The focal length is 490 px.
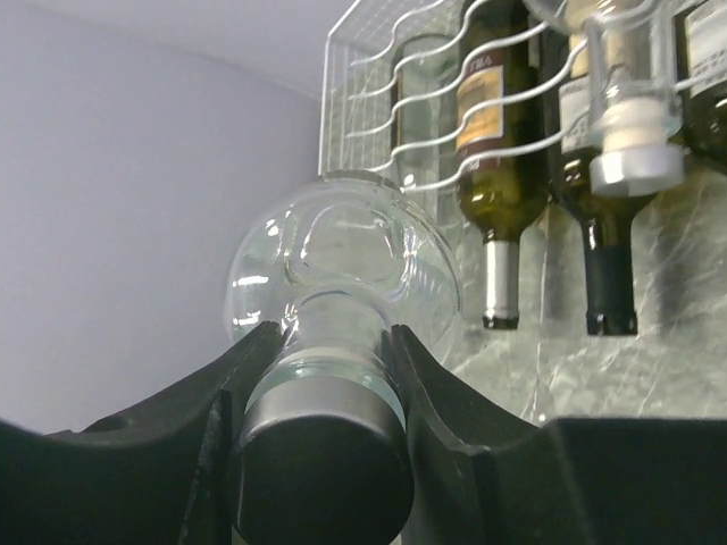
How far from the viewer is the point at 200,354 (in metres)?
0.806

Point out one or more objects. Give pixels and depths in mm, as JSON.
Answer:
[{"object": "dark cap", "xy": [322, 467], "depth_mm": 81}]

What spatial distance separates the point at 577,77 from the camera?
31.2 cm

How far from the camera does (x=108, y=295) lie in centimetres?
74.1

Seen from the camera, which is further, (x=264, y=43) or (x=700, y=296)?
(x=264, y=43)

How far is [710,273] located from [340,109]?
13.73 inches

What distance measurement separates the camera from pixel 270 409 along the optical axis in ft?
0.276

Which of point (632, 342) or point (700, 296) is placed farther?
point (632, 342)

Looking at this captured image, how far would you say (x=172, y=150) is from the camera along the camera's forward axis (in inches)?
31.23

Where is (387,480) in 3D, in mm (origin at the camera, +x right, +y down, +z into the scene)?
(4, 34, 81)

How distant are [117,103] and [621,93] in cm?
76.2

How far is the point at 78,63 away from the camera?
731mm

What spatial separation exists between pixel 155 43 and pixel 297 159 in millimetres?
295

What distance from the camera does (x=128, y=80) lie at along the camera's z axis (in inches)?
30.08

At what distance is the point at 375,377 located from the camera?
0.099 metres

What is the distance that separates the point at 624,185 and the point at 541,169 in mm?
192

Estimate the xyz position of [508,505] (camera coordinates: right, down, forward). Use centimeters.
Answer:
(1.2, 2.0, 4.3)

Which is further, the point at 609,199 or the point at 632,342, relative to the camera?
the point at 632,342
